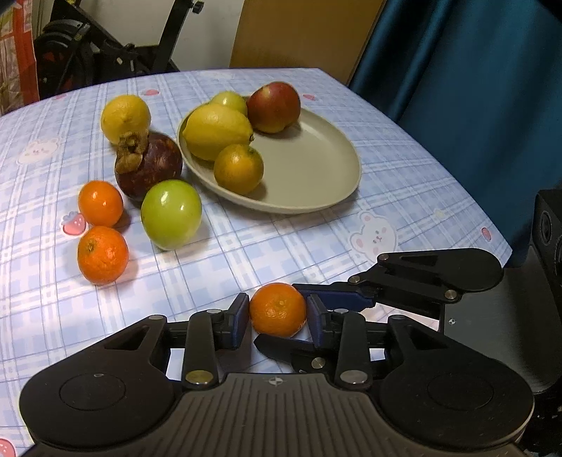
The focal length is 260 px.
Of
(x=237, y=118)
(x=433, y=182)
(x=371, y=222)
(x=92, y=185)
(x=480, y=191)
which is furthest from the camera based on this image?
(x=480, y=191)

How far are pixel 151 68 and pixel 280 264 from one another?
3.404 ft

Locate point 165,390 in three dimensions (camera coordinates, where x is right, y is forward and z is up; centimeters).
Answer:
(-2.7, 5.1, -3.7)

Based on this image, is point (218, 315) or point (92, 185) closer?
point (218, 315)

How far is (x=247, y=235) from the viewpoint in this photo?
0.693ft

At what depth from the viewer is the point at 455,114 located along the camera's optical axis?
391mm

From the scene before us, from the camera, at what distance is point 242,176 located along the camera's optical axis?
0.198 meters

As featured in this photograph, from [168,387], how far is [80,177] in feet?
0.785

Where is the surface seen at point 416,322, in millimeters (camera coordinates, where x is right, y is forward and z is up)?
(53, 86, -33)

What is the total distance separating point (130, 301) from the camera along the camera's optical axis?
15.4 centimetres

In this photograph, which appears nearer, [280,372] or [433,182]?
[280,372]

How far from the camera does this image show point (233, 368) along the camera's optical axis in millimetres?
148

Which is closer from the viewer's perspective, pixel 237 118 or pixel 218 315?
pixel 218 315

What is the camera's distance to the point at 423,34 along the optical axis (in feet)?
1.281

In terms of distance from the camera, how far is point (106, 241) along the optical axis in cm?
14.0

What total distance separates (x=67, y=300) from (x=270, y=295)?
0.476 feet

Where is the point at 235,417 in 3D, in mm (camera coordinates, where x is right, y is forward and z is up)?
(-9, 46, -39)

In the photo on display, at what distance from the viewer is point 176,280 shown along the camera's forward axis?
174mm

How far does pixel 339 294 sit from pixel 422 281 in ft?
0.181

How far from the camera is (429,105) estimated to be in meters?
0.439

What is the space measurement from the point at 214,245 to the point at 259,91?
0.181 metres

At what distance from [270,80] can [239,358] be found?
18.03 inches

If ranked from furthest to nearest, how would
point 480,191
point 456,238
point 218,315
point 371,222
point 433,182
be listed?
point 480,191, point 433,182, point 456,238, point 371,222, point 218,315
